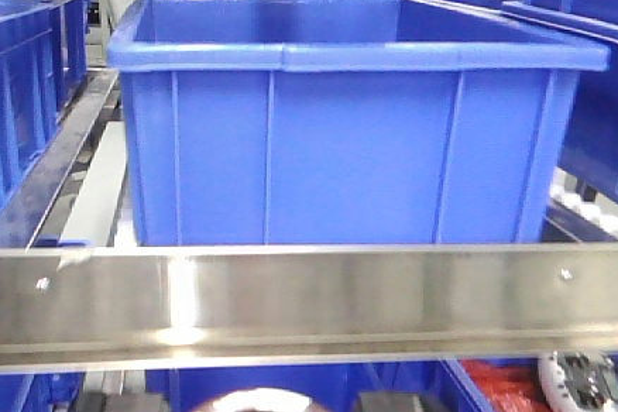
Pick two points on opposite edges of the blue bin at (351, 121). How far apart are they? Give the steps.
Real size ≈ 34.9 cm
Endpoints: (127, 121), (566, 121)
Size in the image = 566 - 127 = 439 px
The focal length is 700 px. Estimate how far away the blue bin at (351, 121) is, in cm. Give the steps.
Depth = focal length × real size / size in the image = 700 × 34.9 / 439 = 55.6 cm
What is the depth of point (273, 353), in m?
0.560
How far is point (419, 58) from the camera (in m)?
0.501
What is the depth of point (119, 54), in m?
0.503
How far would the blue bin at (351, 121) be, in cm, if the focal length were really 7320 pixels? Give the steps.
Depth = focal length × real size / size in the image = 7320 × 34.9 / 439 = 581.9 cm
